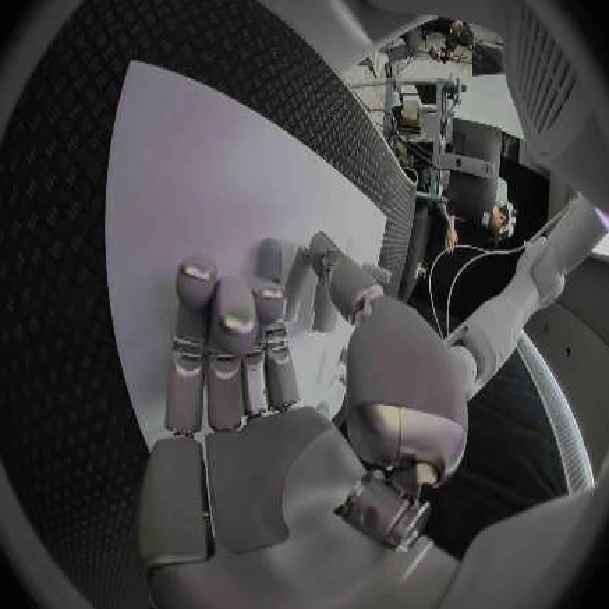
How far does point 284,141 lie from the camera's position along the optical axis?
121 millimetres

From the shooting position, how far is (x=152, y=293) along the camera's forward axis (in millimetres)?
83

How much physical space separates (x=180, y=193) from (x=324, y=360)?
0.793 feet

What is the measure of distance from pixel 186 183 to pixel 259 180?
0.05m

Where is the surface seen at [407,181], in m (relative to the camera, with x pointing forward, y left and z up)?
(0.423, -0.282, 0.266)

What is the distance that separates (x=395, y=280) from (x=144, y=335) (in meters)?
0.60

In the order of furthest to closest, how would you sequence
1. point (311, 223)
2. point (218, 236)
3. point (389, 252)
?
point (389, 252) → point (311, 223) → point (218, 236)

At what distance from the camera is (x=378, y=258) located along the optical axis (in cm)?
35.3

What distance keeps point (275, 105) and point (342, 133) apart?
9.7 centimetres

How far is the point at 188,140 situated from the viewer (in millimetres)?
74

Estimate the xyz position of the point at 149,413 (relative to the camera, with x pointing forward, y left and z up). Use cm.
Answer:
(9.3, 10.4, -6.0)

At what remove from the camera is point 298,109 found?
0.395 ft

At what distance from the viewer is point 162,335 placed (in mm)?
93

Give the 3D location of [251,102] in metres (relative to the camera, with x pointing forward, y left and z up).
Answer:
(0.091, 0.034, 0.105)

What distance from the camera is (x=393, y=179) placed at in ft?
1.09

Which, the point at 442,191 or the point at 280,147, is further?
the point at 442,191

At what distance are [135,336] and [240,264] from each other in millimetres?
77

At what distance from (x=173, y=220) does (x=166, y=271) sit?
2.2 cm

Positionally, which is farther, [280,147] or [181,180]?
[280,147]

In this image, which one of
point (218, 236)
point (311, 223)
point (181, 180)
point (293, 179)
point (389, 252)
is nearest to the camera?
point (181, 180)

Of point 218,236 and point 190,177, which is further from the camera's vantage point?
point 218,236

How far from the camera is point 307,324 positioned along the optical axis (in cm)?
20.9

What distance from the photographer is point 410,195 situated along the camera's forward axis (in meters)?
0.48
